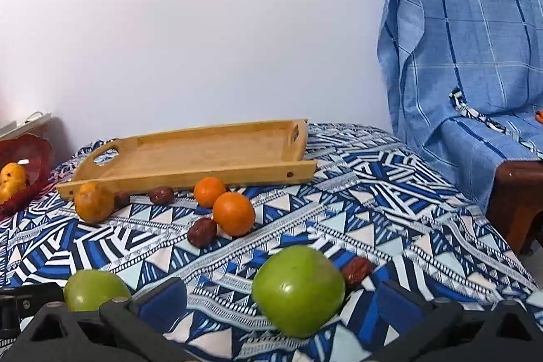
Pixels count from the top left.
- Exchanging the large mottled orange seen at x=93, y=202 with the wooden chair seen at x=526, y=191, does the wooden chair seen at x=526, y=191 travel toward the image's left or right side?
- left
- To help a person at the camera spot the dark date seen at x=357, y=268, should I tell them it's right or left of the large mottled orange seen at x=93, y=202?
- right
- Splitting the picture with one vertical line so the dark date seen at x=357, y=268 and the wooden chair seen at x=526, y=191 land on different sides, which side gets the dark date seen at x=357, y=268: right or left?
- left
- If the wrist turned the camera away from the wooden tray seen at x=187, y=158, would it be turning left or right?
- right
